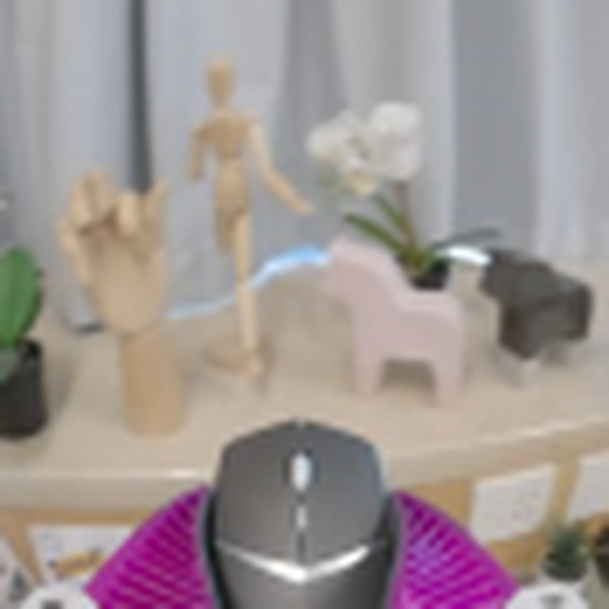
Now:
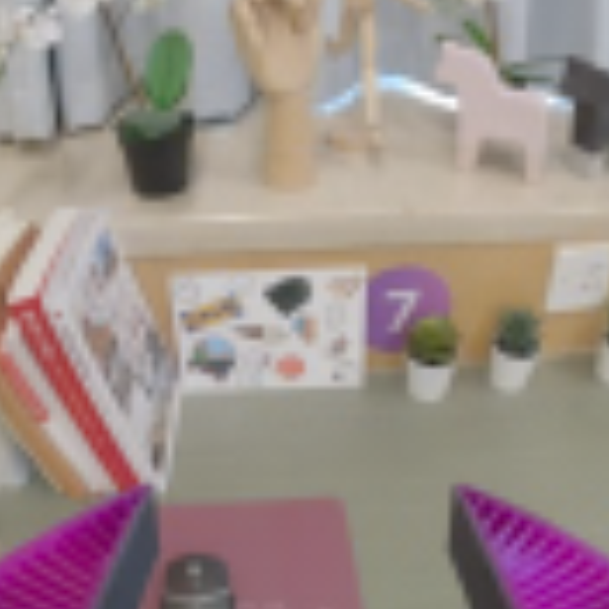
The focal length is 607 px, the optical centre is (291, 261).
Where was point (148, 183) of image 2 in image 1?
[2, 423]
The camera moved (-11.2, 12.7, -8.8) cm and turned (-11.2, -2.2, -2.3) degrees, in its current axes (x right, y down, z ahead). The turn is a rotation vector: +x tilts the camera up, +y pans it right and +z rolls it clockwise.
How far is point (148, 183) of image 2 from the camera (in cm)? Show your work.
Same point in image 1: (2, 423)
Lens distortion: too large to triangulate
Depth by eye ≈ 64.8 cm
